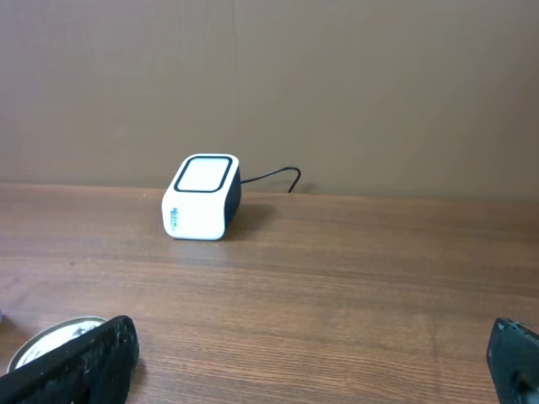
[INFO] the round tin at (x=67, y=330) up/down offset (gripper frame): Down by 159 millimeters.
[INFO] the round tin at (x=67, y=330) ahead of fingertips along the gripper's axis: 163 millimeters.
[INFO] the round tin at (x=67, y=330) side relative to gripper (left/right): Left.
